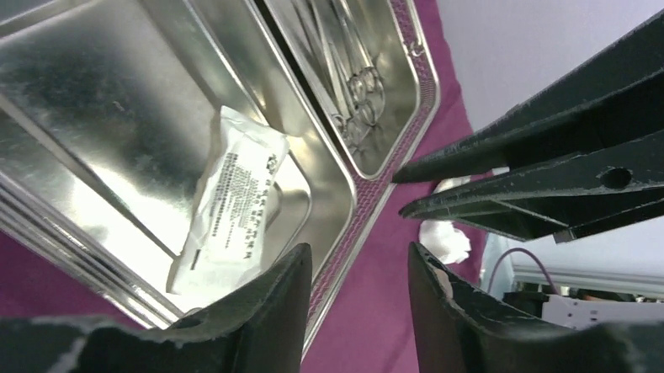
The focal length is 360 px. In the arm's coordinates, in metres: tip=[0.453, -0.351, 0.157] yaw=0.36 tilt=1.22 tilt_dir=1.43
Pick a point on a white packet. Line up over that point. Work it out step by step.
White packet: at (216, 264)
Spot straight below the gripper: (197, 243)
Gap right in the picture ≈ 0.013 m
Gap up in the picture ≈ -0.013 m
Picture right, in the arm's axes = (cos(yaw), sin(yaw)) = (cos(0.36), sin(0.36)) = (0.936, 0.352)
Picture up, in the arm's axes = (-sin(yaw), cos(yaw)) = (-0.352, 0.936)
Move = gap right · picture right + gap up · picture up = 0.013 · (0.936, 0.352) + (-0.013) · (-0.352, 0.936) = (0.017, -0.008) m
Target = tip + move = (0.453, -0.351) + (0.017, -0.008) = (0.470, -0.359) m
Distance to move = √(0.017² + (-0.008)²) = 0.019 m
Lined up before moving (within 0.02 m)? 0.019 < 0.02, so yes
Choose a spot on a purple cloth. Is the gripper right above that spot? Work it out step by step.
Purple cloth: at (360, 368)
Spot straight below the gripper: (197, 243)
Gap right in the picture ≈ 0.198 m
Gap up in the picture ≈ -0.138 m
Picture right, in the arm's axes = (cos(yaw), sin(yaw)) = (cos(0.36), sin(0.36)) = (0.936, 0.352)
Picture up, in the arm's axes = (-sin(yaw), cos(yaw)) = (-0.352, 0.936)
Move = gap right · picture right + gap up · picture up = 0.198 · (0.936, 0.352) + (-0.138) · (-0.352, 0.936) = (0.234, -0.059) m
Target = tip + move = (0.453, -0.351) + (0.234, -0.059) = (0.687, -0.410) m
Distance to move = √(0.234² + (-0.059)²) = 0.241 m
Lined up (within 0.02 m)? 0.241 ≥ 0.02, so no
